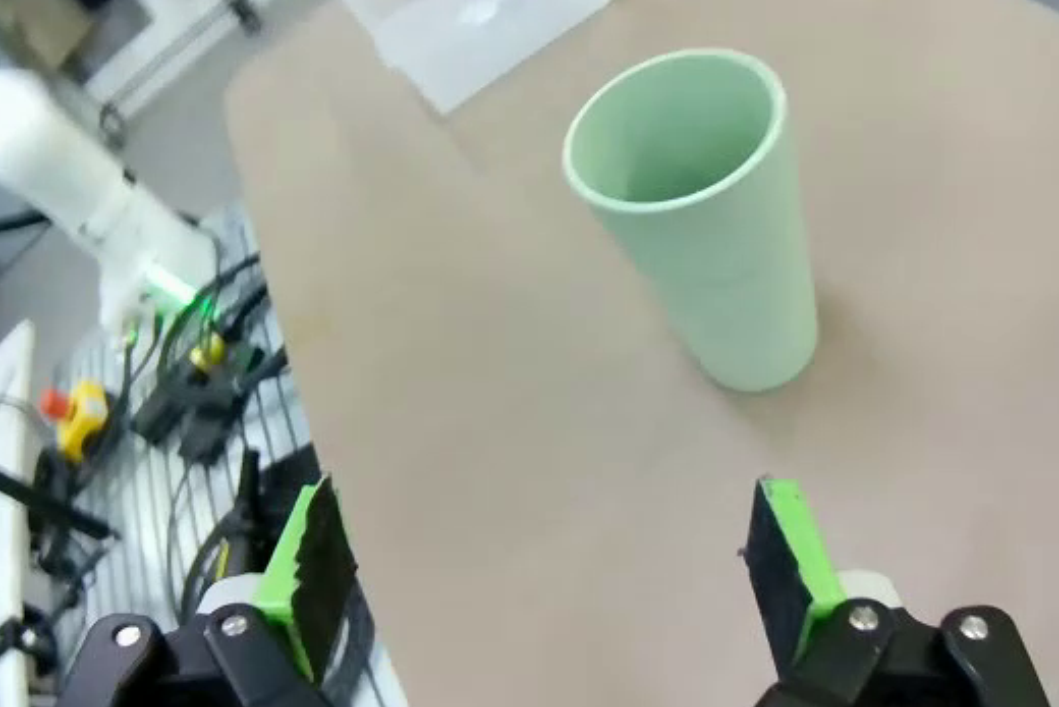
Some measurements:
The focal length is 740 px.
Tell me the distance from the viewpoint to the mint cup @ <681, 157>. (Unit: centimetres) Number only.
32.9
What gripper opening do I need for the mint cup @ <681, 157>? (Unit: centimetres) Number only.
7.3
